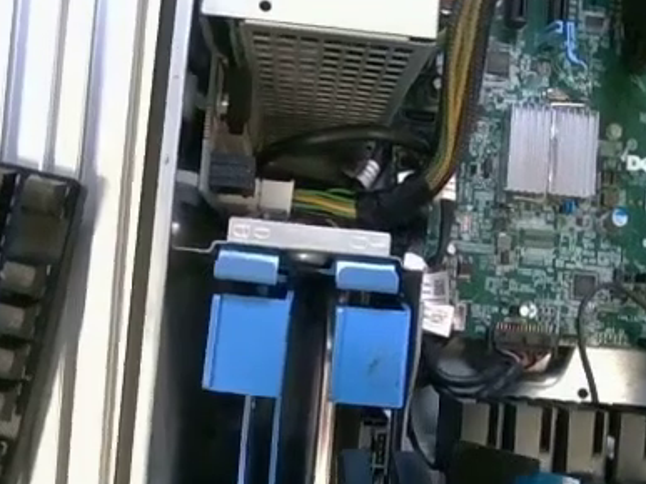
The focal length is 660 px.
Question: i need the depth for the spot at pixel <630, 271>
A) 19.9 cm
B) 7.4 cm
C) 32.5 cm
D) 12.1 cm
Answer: C) 32.5 cm

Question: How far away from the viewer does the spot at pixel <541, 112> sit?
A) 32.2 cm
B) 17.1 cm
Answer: A) 32.2 cm

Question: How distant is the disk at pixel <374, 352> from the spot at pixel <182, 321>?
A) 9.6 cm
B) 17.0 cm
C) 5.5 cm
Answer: C) 5.5 cm

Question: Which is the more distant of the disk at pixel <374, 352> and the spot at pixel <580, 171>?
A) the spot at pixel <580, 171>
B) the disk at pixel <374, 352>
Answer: A) the spot at pixel <580, 171>

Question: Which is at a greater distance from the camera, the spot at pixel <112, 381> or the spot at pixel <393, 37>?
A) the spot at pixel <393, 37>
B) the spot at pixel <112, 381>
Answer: B) the spot at pixel <112, 381>

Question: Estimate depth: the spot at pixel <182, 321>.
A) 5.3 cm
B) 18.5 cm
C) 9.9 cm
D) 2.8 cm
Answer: B) 18.5 cm

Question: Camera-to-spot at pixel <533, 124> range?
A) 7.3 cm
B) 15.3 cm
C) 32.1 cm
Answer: C) 32.1 cm

